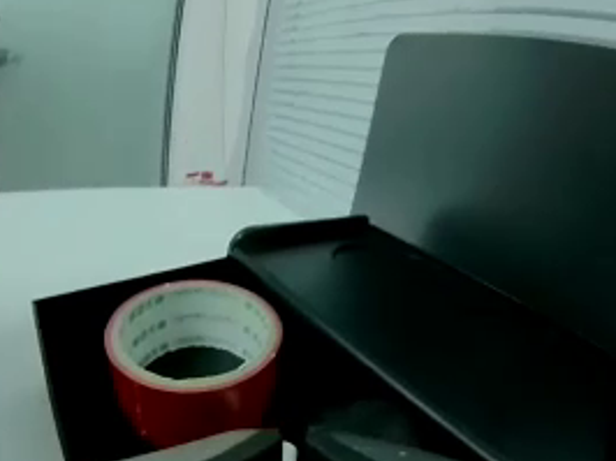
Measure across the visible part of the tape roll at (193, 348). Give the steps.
Physical size ≈ 8.0 cm
Opposite edges: (114, 378), (281, 339)
Apparent size = √((281 − 114)² + (378 − 339)²) = 171 px
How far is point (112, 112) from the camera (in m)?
1.31
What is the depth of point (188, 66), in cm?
136.8
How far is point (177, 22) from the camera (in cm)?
123.9
